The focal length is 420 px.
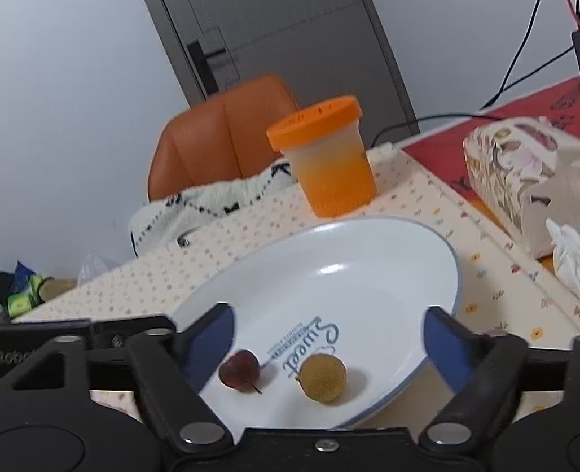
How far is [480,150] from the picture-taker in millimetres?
298

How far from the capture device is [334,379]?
0.655 feet

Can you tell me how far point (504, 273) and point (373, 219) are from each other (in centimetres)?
10.4

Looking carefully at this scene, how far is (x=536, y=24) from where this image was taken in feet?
2.374

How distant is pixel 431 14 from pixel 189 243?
1102mm

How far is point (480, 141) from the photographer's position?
30.0cm

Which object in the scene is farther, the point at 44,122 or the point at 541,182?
the point at 44,122

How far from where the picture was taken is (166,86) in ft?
5.355

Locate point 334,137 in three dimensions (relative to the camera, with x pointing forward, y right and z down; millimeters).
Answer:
(401, 43, -96)

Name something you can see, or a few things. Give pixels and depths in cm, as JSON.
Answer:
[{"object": "tissue box", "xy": [541, 171], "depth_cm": 22.3}, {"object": "rounder yellow-brown fruit", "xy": [322, 377], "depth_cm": 20.1}]

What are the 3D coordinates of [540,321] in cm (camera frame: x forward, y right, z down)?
(19.0, 13.0, 4.7)

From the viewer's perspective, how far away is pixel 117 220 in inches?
70.97

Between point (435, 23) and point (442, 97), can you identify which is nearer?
point (435, 23)

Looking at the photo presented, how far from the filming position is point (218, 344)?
12.2 cm

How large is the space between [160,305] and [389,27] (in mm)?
1550

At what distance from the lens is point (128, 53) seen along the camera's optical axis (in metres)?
1.560

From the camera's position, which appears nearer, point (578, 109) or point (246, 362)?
point (246, 362)

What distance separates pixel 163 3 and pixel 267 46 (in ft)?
1.588
